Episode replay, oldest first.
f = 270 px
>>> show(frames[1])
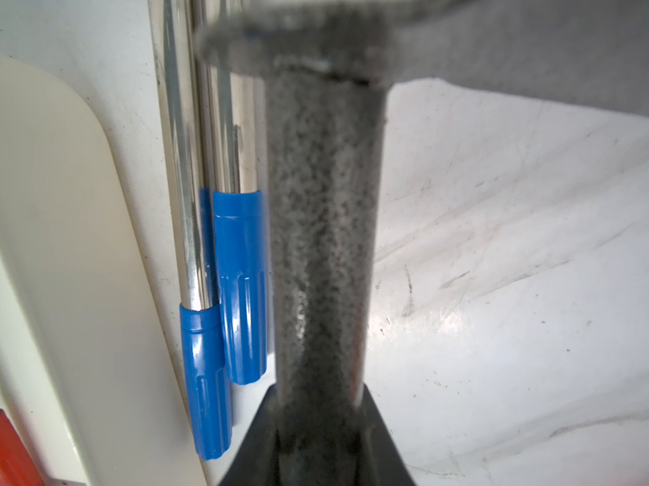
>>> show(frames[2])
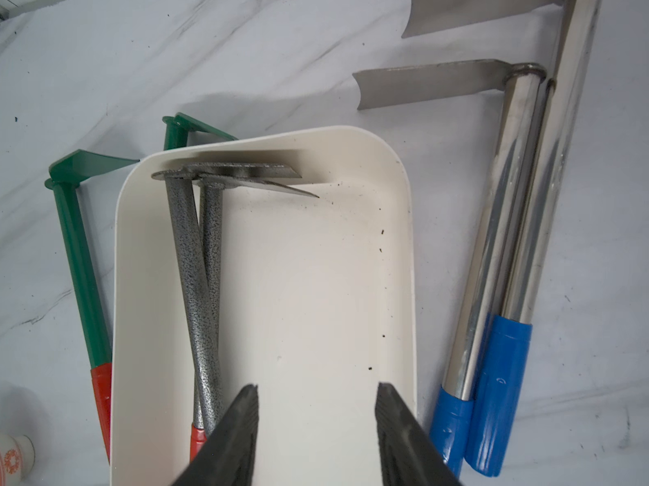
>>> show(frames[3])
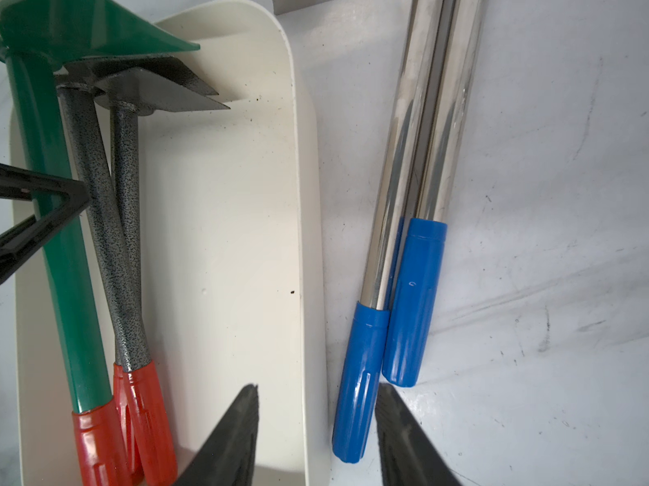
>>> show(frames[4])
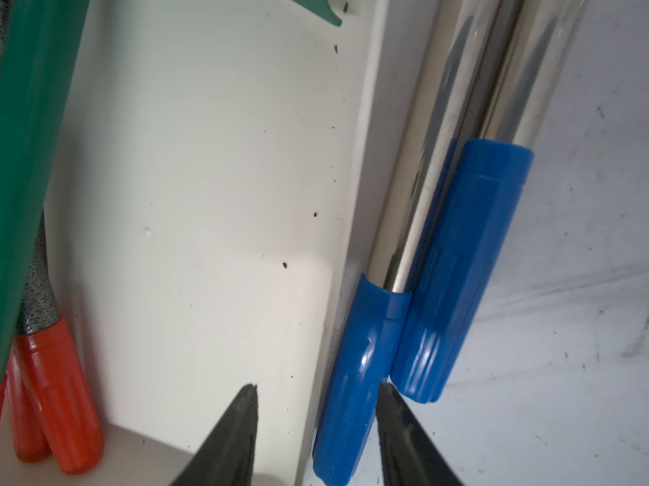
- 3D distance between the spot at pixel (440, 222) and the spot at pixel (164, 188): 0.14 metres
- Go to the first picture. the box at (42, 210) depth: 0.12 metres
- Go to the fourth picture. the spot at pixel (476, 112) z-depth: 0.11 metres
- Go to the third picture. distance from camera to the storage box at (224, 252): 0.25 metres
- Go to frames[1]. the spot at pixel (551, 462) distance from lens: 0.17 metres
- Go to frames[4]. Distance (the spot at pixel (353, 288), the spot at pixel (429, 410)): 0.08 metres
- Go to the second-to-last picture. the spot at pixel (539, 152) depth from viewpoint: 0.19 metres
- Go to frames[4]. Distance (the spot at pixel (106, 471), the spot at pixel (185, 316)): 0.14 metres
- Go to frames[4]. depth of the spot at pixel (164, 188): 0.15 metres
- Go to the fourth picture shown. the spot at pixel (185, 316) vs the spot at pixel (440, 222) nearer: The spot at pixel (440, 222)
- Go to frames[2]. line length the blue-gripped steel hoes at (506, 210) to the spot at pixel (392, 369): 0.15 metres
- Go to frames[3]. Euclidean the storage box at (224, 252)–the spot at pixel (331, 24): 0.21 metres
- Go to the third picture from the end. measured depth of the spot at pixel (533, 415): 0.22 metres
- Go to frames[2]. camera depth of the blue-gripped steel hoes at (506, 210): 0.21 metres
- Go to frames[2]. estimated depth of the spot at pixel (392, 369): 0.24 metres
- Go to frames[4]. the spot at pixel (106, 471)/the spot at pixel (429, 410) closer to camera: The spot at pixel (429, 410)
